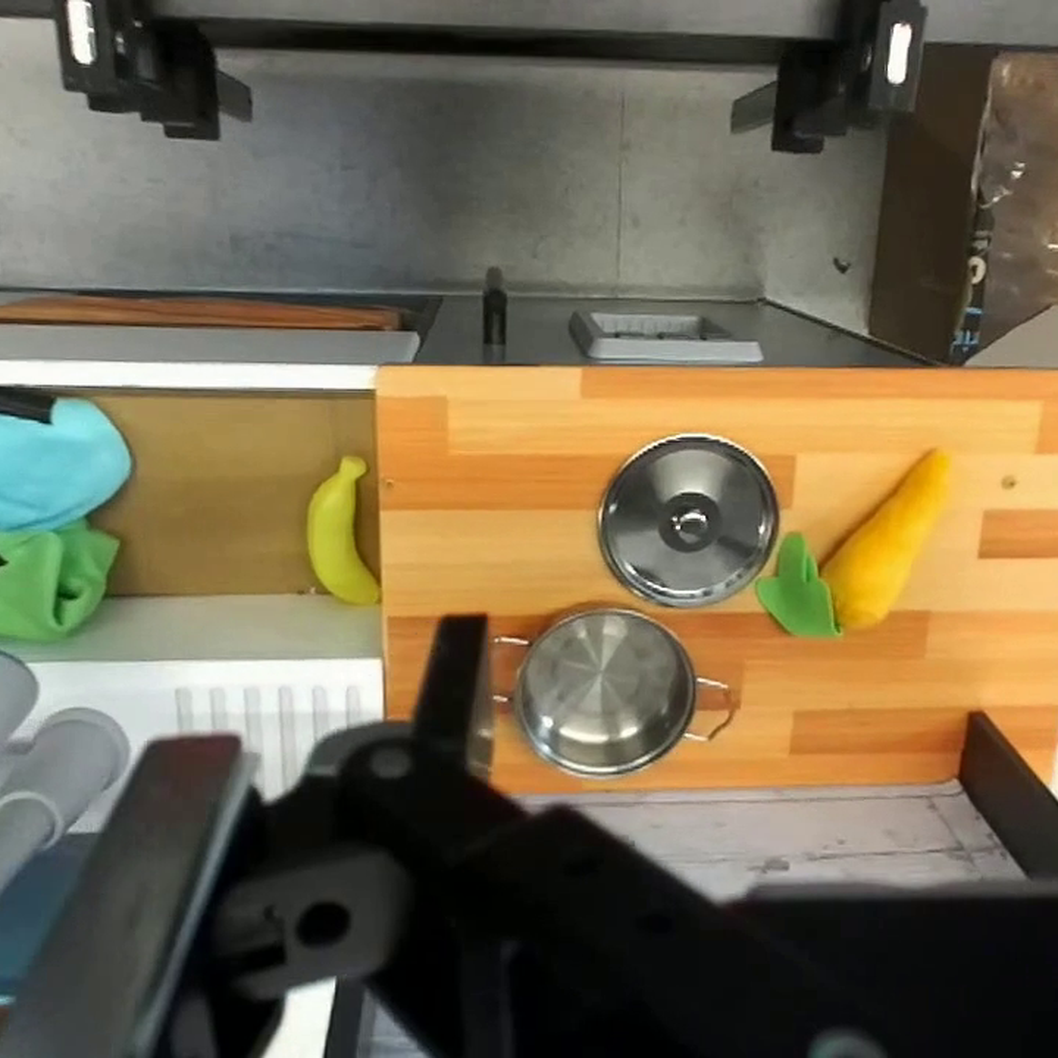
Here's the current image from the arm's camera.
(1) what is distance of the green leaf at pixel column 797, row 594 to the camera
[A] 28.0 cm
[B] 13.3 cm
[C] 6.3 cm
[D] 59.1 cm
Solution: [D]
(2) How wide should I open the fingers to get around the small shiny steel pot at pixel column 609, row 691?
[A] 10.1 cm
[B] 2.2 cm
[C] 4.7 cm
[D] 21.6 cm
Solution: [A]
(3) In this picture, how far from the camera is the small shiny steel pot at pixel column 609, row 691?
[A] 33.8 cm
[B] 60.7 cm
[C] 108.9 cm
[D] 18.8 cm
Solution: [B]
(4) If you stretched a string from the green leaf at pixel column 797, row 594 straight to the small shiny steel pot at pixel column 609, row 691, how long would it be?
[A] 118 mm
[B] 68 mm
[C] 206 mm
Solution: [A]
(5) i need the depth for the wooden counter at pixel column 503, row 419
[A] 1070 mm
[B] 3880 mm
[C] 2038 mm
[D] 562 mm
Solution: [D]
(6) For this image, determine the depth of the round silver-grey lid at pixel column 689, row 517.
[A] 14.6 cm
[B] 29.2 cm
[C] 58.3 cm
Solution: [C]
